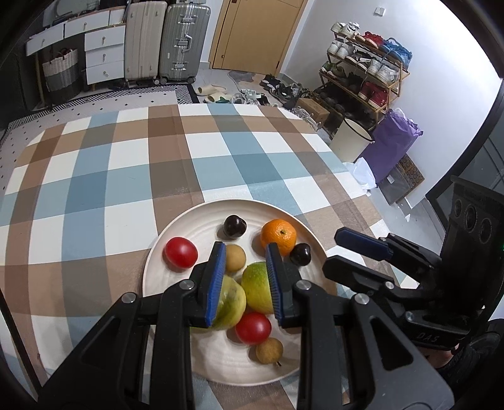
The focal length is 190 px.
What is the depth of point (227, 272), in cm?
18.5
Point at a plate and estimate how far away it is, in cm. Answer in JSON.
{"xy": [219, 358], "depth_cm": 13.0}
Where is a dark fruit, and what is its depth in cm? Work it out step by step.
Location: (235, 226)
Endpoints: (228, 237), (240, 217)
Apparent size = √((240 - 228)² + (237 - 217)²) = 23 px
Physical size ≈ 2.4 cm
Depth = focal length · physical size / apparent size = 190 · 2.4 / 23 = 19.8 cm
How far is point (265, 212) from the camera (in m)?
0.23
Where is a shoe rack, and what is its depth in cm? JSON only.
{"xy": [394, 89], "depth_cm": 91.6}
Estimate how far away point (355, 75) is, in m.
1.14
